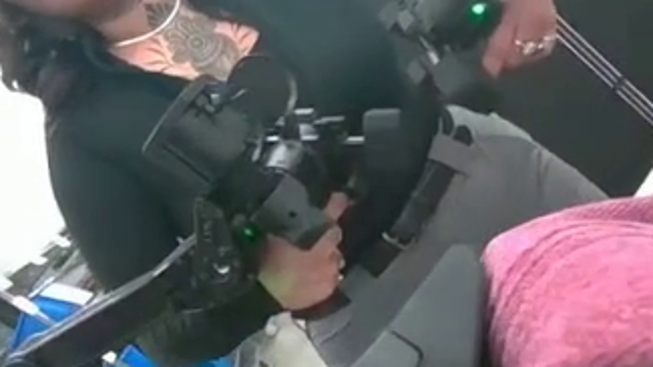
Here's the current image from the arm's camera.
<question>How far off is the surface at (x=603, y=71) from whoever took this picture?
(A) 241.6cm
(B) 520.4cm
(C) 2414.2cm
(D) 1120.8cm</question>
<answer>A</answer>
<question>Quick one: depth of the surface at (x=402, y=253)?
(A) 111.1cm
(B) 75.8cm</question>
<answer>B</answer>
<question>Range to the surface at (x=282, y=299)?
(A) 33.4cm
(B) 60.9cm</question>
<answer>B</answer>
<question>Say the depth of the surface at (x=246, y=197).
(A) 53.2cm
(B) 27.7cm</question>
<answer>A</answer>
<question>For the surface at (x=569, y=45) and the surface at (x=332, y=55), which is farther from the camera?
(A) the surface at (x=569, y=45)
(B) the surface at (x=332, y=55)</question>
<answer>A</answer>
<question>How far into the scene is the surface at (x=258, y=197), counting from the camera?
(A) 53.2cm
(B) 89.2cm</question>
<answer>A</answer>
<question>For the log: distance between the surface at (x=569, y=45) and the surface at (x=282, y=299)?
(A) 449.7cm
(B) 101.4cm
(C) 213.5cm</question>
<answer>C</answer>
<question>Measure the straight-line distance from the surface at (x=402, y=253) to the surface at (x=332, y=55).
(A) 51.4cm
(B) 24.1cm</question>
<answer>B</answer>
